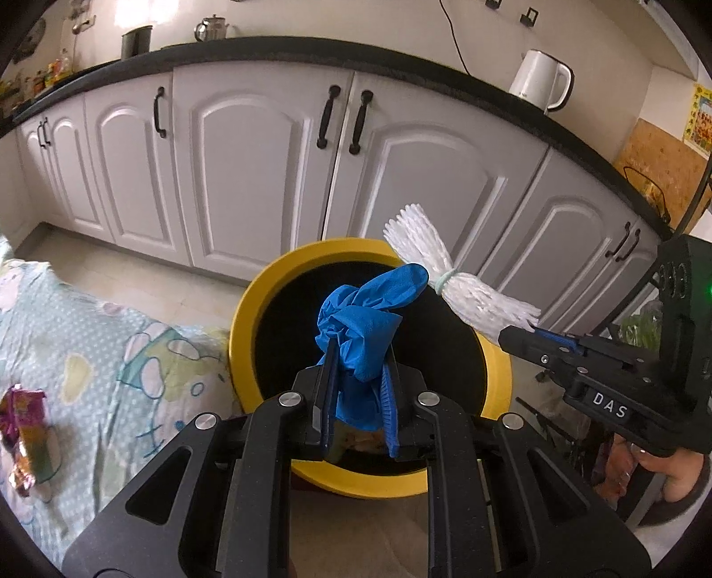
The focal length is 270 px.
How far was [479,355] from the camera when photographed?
0.28 meters

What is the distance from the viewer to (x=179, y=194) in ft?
1.88

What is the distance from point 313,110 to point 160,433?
51.0cm

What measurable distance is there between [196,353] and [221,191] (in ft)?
1.72

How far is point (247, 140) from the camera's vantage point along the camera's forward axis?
47.2 centimetres

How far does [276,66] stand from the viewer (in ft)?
1.19

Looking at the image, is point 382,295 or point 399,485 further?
point 399,485

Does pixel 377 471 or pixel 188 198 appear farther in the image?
pixel 188 198

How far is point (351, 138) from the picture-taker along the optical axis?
1.505 ft

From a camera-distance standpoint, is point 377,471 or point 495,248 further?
point 495,248

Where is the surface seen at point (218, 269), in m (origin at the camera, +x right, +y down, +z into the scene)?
(-0.415, -0.041, 0.755)

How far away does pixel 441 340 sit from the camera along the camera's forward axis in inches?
13.03

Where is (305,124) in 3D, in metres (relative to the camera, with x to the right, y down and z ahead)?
(-0.094, -0.296, 0.445)

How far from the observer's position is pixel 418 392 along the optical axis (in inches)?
3.42

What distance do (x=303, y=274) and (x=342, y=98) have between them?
0.34 metres

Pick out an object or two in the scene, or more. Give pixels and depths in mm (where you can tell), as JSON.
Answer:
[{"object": "crumpled blue glove", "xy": [363, 320], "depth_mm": 110}, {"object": "patterned cloth", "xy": [103, 338]}, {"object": "candy wrapper", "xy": [25, 427]}, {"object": "yellow-rimmed bin", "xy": [249, 311], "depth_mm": 229}]

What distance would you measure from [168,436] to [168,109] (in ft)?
2.10

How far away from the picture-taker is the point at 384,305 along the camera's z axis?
0.13 metres
